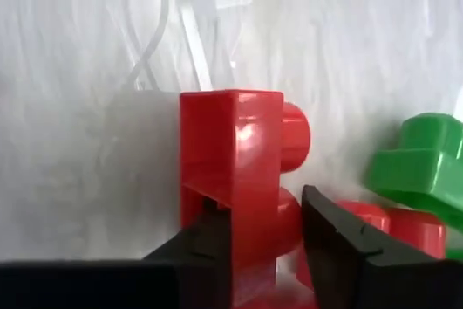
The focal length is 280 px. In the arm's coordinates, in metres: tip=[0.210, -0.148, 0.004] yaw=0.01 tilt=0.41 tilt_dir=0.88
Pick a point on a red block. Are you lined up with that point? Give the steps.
Red block: at (232, 178)
Where the gripper would land: (265, 204)
Offset right in the picture ≈ -0.021 m
Offset up in the picture ≈ 0.014 m
Picture right, in the arm's axes = (cos(yaw), sin(yaw)) = (cos(0.01), sin(0.01)) = (1.000, 0.010)
Picture up, in the arm's axes = (-sin(yaw), cos(yaw)) = (-0.010, 1.000)
Move = offset right * picture right + offset up * picture up = -0.021 * (1.000, 0.010) + 0.014 * (-0.010, 1.000) = (-0.021, 0.014) m
Target = tip + move = (0.210, -0.148) + (-0.021, 0.014) = (0.189, -0.134) m
Length of the move = sqrt((-0.021)^2 + 0.014^2) = 0.025 m
Lined up (within 0.02 m)? 0.025 >= 0.02, so no
